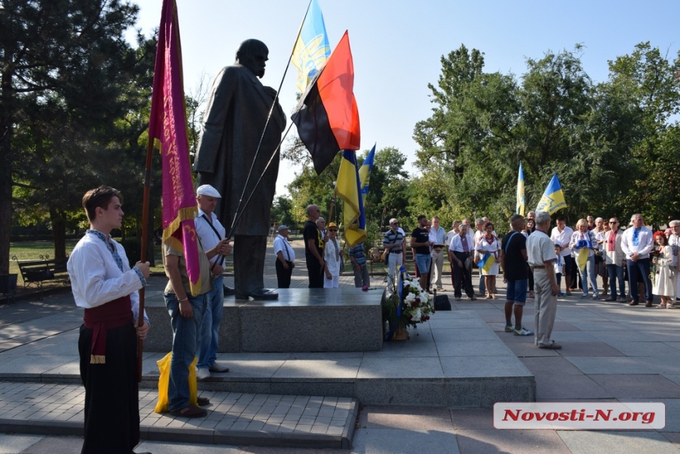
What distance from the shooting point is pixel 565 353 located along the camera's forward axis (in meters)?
7.27

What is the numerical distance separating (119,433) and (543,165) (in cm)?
2599

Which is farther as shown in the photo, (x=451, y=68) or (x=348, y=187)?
(x=451, y=68)

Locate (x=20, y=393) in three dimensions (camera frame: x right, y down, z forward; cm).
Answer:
(-326, 170, 566)

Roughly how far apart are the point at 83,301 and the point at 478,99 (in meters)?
27.3

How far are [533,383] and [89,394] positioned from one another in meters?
3.80

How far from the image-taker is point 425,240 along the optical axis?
12547 mm

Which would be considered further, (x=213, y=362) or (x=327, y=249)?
(x=327, y=249)

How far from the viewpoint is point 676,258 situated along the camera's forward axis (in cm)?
1122

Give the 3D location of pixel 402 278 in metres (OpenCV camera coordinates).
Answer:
(0.81, 0.66, 7.10)

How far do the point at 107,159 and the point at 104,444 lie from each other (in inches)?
573

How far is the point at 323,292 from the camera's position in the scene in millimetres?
7816

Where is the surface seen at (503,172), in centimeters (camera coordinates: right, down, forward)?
(814, -274, 2761)

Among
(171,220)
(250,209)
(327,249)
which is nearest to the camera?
(171,220)

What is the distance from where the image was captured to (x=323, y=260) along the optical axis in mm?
9961

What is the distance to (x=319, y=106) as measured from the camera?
6594mm

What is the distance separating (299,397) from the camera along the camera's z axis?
5320 millimetres

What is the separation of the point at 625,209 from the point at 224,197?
26.3 m

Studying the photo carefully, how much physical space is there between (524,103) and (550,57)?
2.43 meters

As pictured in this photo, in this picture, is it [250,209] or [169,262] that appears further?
[250,209]

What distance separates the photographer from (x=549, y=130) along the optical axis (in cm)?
2684

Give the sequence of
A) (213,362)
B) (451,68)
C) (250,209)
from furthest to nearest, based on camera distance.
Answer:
(451,68), (250,209), (213,362)

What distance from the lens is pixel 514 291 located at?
8.29 meters
